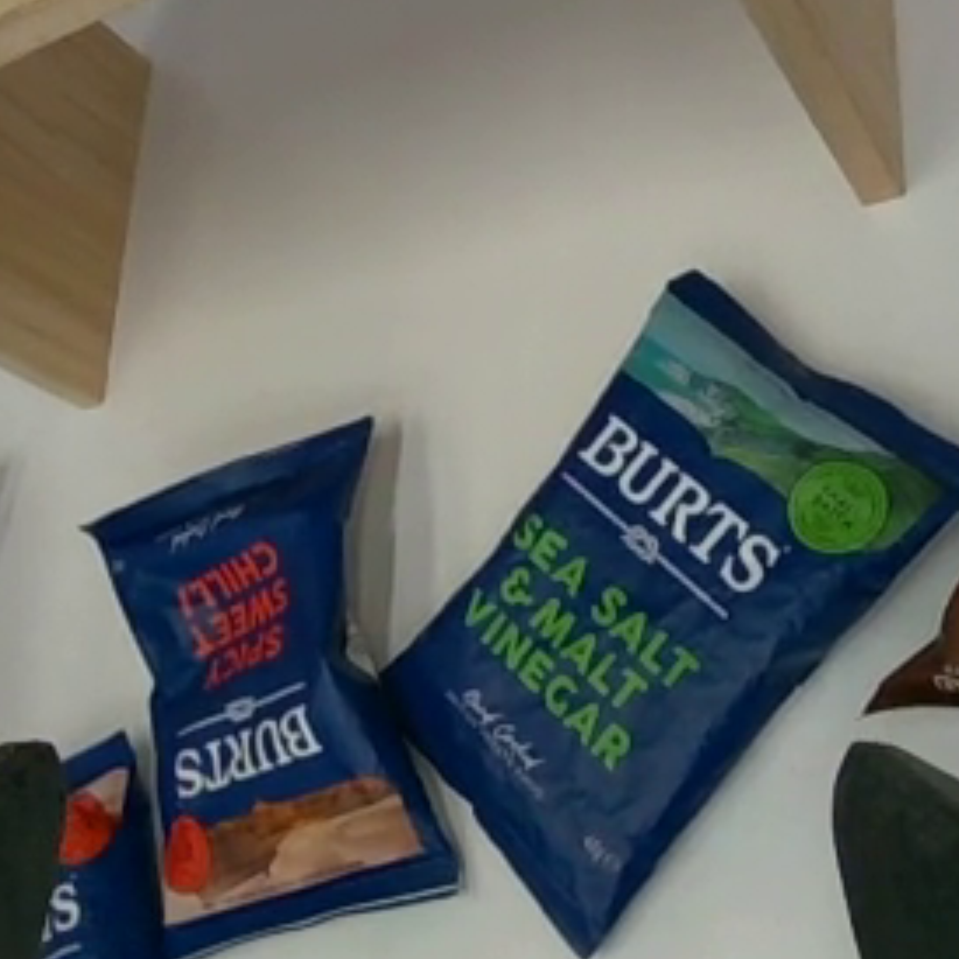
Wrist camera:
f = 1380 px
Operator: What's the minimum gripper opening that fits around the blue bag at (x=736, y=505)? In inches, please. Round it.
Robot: About 4 inches.
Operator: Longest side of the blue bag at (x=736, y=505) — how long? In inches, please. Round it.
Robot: About 7 inches.
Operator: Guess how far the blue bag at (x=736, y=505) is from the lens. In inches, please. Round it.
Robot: About 17 inches.
